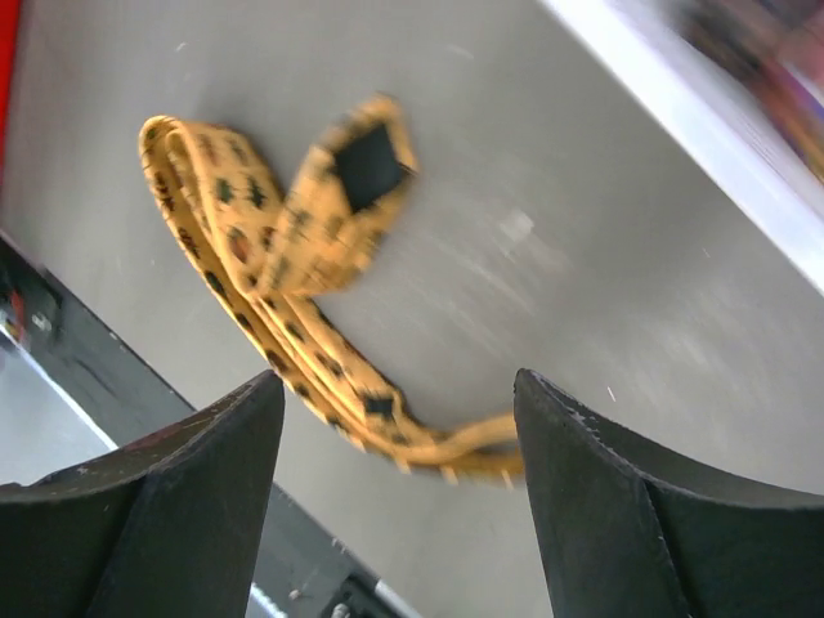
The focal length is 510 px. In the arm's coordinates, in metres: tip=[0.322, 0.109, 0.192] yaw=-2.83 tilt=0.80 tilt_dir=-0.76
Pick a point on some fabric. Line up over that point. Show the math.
Fabric: at (362, 155)
Going straight down, the gripper lands at: (530, 296)
Gap right in the image ≈ -0.091 m
Gap up in the image ≈ 0.082 m
Image right, in the arm's axes = (cos(yaw), sin(yaw)) = (cos(-2.83), sin(-2.83)) = (-0.952, -0.307)
Image up, in the arm's axes = (-sin(yaw), cos(yaw)) = (0.307, -0.952)
Move = gap right × image right + gap up × image up = -0.091 × (-0.952, -0.307) + 0.082 × (0.307, -0.952) = (0.112, -0.050) m
Goal = tip + move = (0.322, 0.109) + (0.112, -0.050) = (0.434, 0.059) m
Length of the move = √(0.112² + (-0.050)²) = 0.123 m
Already lined up (within 0.02 m)? 0.123 ≥ 0.02, so no
